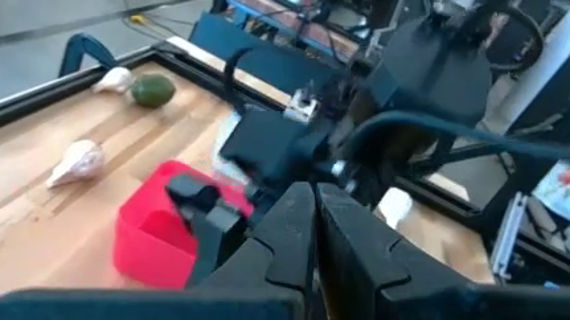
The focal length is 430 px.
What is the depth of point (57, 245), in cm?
41.8
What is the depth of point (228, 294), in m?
0.035
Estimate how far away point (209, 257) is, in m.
0.246
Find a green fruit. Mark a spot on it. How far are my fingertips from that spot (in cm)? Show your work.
Where the fingertips would meet: pixel (317, 205), depth ≈ 11.0 cm
Green fruit: pixel (152, 89), depth ≈ 68.5 cm
Ahead = object depth - fingertip depth = 68.5 - 11.0 = 57.5 cm
Right of the fingertips ≈ -21.0 cm
Down from the fingertips ≈ -8.5 cm
Straight-line distance = √(ahead² + right² + down²) = √(57.5² + (-21.0)² + (-8.5)²) = 61.8 cm
